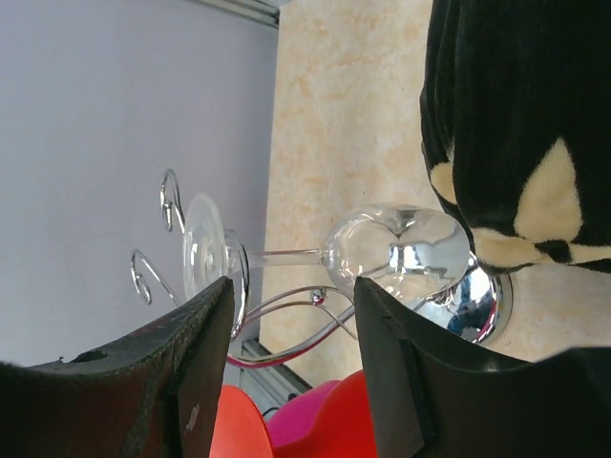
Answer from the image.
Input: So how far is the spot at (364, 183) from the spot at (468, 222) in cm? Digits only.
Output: 26.9
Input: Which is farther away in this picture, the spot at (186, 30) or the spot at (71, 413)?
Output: spot at (186, 30)
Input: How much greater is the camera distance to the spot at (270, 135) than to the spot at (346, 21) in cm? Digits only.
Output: 24.0
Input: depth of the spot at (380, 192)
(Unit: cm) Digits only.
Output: 53.8
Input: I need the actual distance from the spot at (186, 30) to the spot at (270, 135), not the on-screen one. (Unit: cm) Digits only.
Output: 25.4
